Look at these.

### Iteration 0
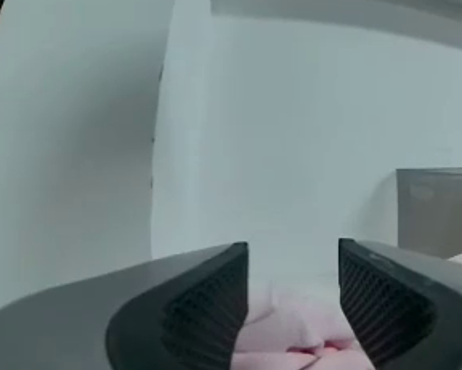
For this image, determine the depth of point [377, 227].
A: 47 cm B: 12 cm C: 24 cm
A

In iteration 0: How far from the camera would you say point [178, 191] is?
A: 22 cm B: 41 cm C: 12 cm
B


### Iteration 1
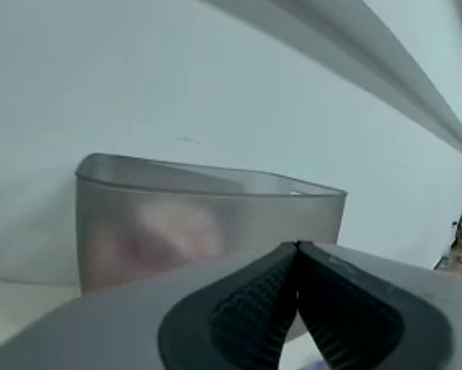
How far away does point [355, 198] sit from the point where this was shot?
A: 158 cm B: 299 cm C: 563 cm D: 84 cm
D

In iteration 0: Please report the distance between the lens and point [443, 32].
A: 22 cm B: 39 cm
B

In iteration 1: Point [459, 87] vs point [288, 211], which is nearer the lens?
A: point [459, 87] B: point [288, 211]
B

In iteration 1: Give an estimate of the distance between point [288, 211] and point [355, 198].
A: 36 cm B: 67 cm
B

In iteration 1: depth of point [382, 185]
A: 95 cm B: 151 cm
A

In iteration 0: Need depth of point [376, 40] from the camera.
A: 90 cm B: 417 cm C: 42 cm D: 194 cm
C

